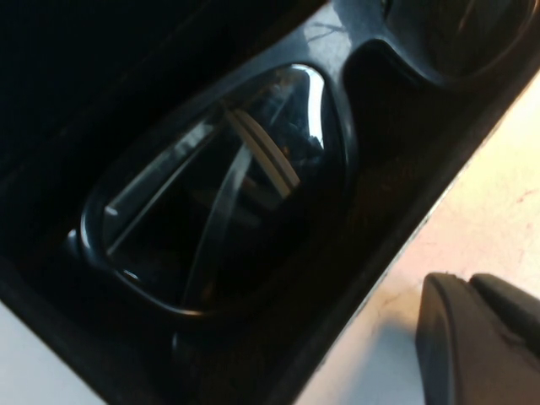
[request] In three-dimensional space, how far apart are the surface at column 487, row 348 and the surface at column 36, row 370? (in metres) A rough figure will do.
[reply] Approximately 0.09 metres
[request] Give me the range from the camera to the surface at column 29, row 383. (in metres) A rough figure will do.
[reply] Approximately 0.11 metres
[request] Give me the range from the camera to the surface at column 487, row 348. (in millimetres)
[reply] Approximately 82 millimetres
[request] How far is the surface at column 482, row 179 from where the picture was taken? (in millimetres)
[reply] Approximately 113 millimetres
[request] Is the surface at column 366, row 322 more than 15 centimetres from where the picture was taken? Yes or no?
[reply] No
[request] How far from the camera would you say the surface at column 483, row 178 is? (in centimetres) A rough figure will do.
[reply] Approximately 11 centimetres
